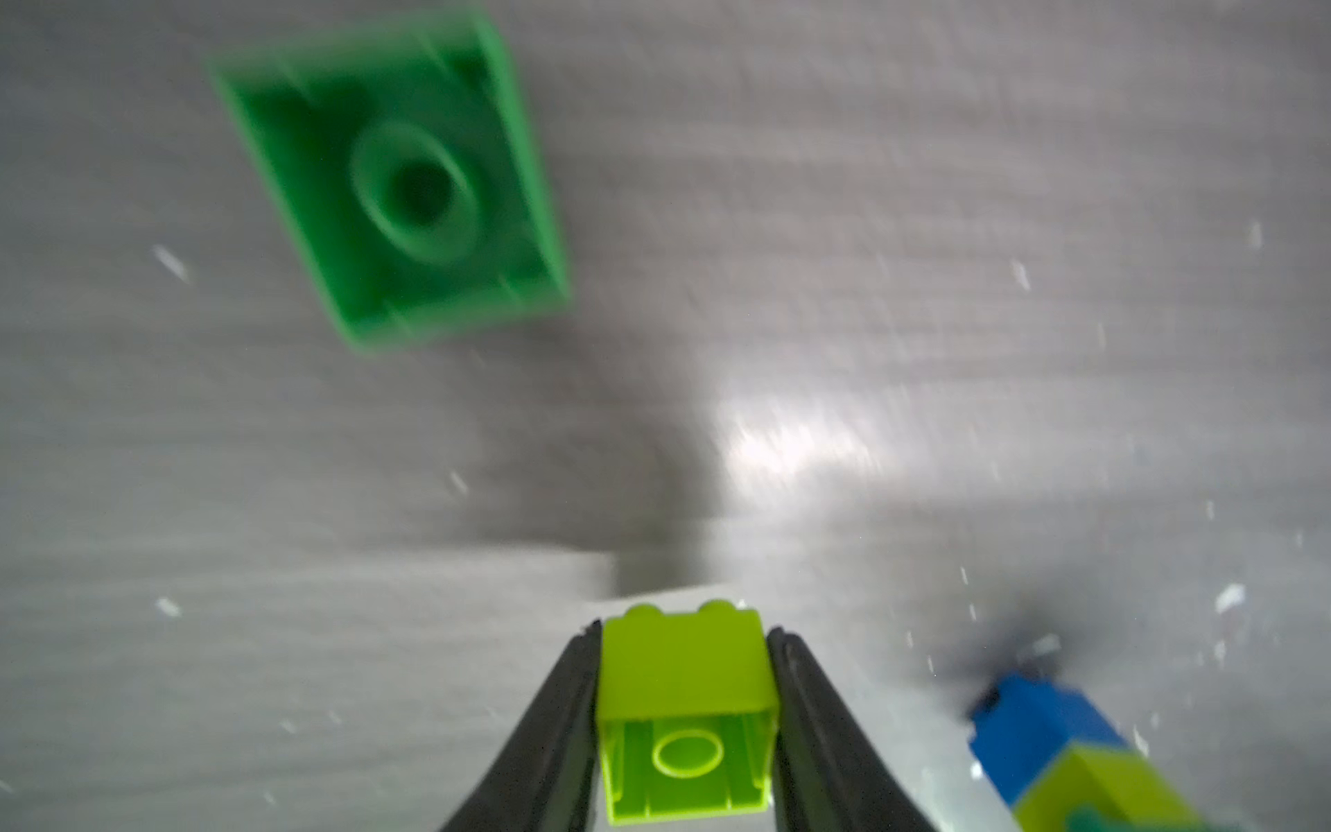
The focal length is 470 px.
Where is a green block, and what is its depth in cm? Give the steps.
Position in the image: (381, 119)
Opposite edges: (281, 210), (534, 145)
Size in pixels = √((534 - 281)² + (210 - 145)²) = 261 px
True size ≈ 3.3 cm
Depth = focal length × true size / size in pixels = 470 × 3.3 / 261 = 5.9 cm
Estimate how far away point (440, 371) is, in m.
0.091
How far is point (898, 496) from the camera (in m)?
0.121
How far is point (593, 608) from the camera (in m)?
0.119
